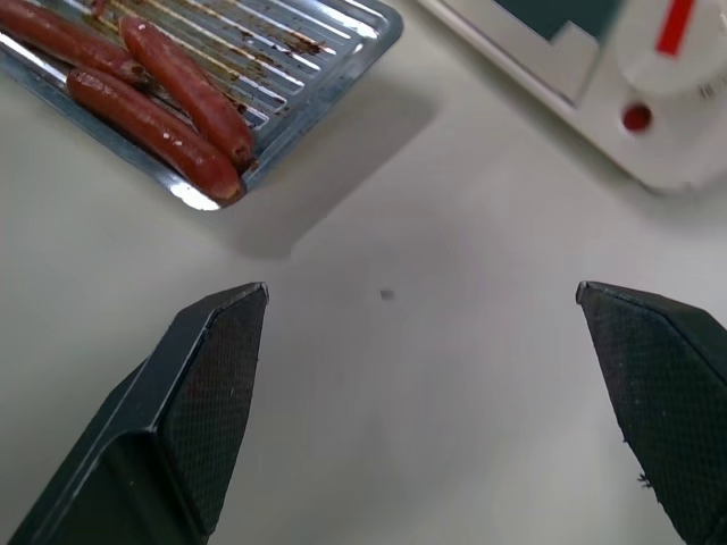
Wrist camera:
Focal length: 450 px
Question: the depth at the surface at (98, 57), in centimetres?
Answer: It's about 19.4 centimetres away.

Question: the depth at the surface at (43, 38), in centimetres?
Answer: It's about 20.0 centimetres away.

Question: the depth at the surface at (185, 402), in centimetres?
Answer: It's about 6.2 centimetres away.

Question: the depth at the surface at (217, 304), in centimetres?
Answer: It's about 8.0 centimetres away.

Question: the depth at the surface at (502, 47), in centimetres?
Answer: It's about 22.5 centimetres away.

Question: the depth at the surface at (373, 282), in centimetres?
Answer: It's about 19.7 centimetres away.

